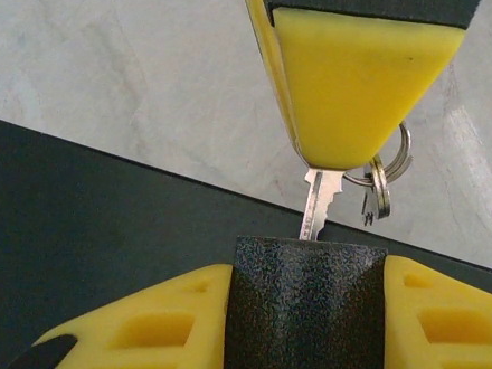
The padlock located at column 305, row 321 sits 1.1 centimeters from the gripper's fingertips.
